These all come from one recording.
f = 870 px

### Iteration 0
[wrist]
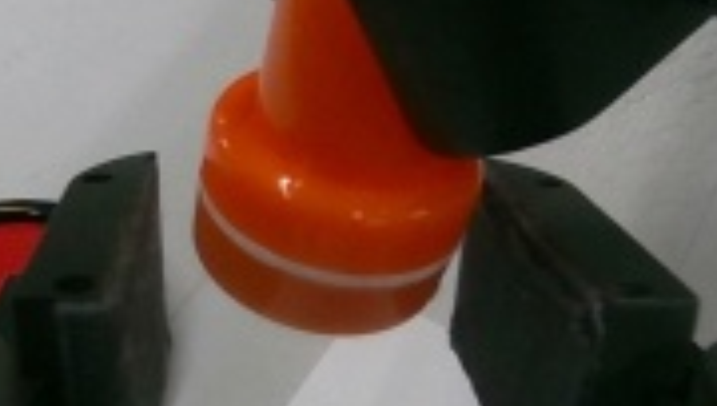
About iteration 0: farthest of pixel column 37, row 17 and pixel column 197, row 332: pixel column 37, row 17

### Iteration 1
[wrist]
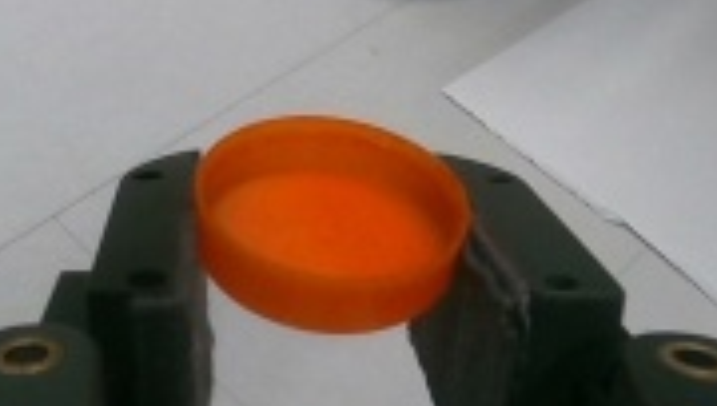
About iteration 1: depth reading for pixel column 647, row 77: 23.8 cm
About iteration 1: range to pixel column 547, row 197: 20.6 cm
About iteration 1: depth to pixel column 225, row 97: 21.4 cm
